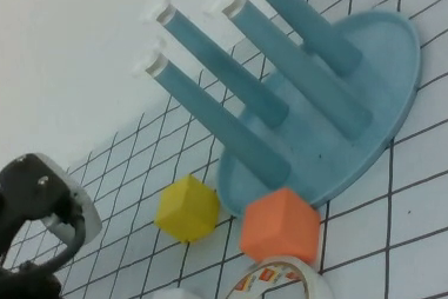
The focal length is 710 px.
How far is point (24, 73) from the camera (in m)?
0.692
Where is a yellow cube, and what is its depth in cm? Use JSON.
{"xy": [188, 206], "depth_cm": 47.4}
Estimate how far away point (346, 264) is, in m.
0.386
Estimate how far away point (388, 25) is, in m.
0.476
